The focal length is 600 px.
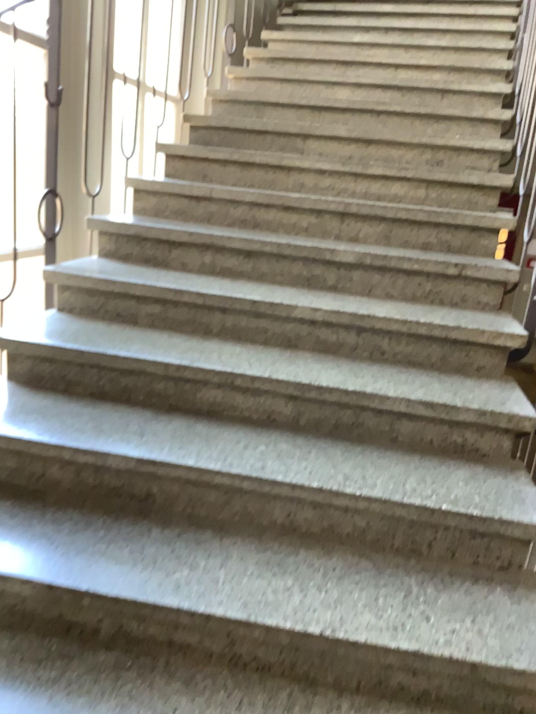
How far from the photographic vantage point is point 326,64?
372 cm

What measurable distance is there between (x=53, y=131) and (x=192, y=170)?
0.93m

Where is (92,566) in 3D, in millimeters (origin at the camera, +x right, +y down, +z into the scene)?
(-388, 482, 1336)

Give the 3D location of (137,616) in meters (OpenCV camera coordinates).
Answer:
(-0.27, 0.56, 1.26)

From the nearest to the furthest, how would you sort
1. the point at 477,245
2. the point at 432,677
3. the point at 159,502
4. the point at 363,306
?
the point at 432,677, the point at 159,502, the point at 363,306, the point at 477,245

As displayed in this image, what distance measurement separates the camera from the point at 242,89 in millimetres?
3484

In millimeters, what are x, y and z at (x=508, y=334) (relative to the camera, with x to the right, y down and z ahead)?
(768, -46, 1916)

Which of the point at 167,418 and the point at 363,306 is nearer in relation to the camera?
the point at 167,418

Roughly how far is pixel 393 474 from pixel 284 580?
1.35 feet

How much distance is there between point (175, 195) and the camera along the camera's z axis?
8.55ft

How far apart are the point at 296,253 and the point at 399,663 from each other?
1455 mm

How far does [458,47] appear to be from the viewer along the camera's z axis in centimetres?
373

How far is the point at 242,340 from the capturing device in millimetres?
2027

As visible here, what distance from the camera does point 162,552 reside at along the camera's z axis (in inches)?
55.3

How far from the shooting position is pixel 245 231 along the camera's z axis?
97.2 inches

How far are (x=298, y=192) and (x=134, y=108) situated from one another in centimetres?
86

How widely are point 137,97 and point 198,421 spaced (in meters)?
1.70

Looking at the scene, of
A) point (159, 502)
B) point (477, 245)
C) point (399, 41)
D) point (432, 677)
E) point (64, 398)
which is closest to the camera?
point (432, 677)

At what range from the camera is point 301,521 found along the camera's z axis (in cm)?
150

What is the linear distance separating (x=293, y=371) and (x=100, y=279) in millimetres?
784

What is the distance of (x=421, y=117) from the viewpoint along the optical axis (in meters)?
3.20

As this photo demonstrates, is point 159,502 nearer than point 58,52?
Yes

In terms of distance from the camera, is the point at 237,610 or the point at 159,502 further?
the point at 159,502
